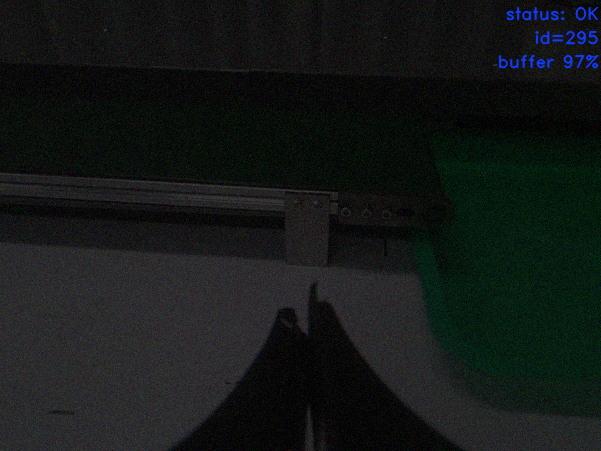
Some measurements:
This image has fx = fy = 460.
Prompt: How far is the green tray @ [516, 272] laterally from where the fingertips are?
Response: 16.6 centimetres to the right

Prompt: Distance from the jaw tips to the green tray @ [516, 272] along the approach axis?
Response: 22.8 centimetres

